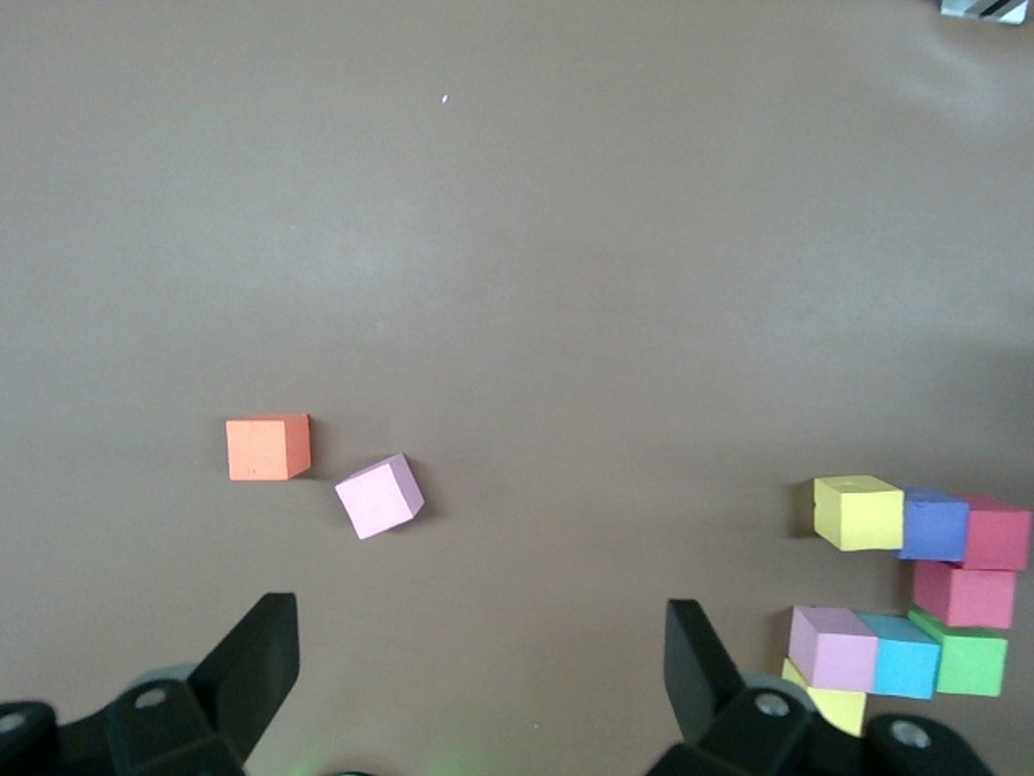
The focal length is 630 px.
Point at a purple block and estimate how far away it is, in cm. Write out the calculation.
Position in the image: (834, 645)
Edge pixels: (830, 687), (836, 608)
Apparent size = sqrt((836 - 830)^2 + (687 - 608)^2) = 79 px
Actual size ≈ 8.3 cm
Depth = focal length * actual size / apparent size = 630 * 8.3 / 79 = 66.2 cm
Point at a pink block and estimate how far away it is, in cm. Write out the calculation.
Position in the image: (382, 497)
Edge pixels: (347, 511), (415, 482)
Apparent size = sqrt((415 - 347)^2 + (511 - 482)^2) = 74 px
Actual size ≈ 7.6 cm
Depth = focal length * actual size / apparent size = 630 * 7.6 / 74 = 64.7 cm
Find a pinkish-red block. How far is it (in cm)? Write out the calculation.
Position in the image: (999, 526)
Edge pixels: (996, 498), (996, 569)
Apparent size = 569 - 498 = 71 px
Actual size ≈ 7.1 cm
Depth = focal length * actual size / apparent size = 630 * 7.1 / 71 = 63.0 cm
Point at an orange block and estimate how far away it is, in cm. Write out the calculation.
Position in the image: (267, 445)
Edge pixels: (228, 447), (309, 447)
Apparent size = 309 - 228 = 81 px
Actual size ≈ 7.9 cm
Depth = focal length * actual size / apparent size = 630 * 7.9 / 81 = 61.4 cm
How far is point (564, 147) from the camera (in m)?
0.64
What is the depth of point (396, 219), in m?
0.65
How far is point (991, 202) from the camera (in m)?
0.63
